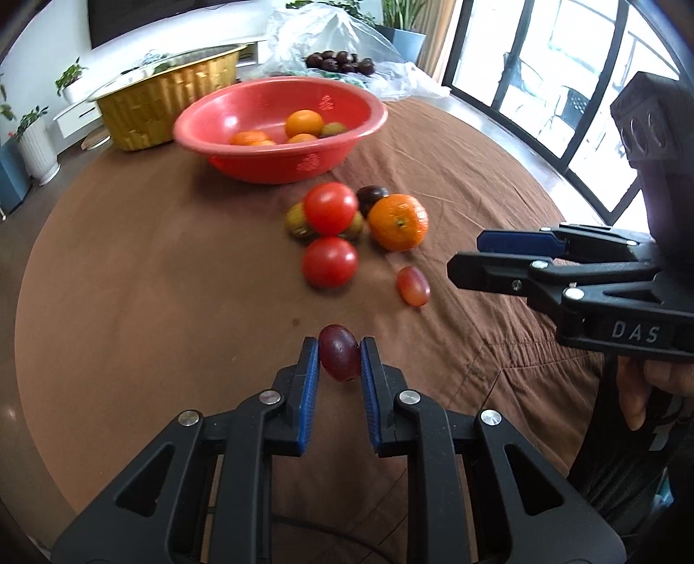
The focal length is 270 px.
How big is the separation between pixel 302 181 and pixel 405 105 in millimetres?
296

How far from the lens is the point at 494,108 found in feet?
5.804

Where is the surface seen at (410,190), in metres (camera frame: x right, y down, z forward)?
(0.067, -0.082, 0.236)

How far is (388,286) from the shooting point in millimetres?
175

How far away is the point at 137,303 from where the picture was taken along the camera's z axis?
0.148m

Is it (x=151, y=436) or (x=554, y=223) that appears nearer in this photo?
(x=151, y=436)

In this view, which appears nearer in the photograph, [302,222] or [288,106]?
[302,222]

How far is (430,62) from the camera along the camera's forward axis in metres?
1.731

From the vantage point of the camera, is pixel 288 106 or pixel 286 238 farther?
pixel 288 106

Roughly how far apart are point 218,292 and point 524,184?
38.0 cm

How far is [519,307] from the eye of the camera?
0.572 ft

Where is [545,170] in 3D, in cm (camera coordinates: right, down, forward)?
(153.0, -79.9, 142.6)

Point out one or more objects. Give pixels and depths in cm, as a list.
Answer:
- red bowl (277, 126): 27.4 cm
- dark grape (339, 357): 11.5 cm

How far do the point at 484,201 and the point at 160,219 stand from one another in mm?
310

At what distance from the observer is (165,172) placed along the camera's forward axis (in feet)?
0.744

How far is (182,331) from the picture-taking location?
0.143 meters

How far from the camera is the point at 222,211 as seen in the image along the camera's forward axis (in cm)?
19.9

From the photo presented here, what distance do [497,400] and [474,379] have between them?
0.87 inches
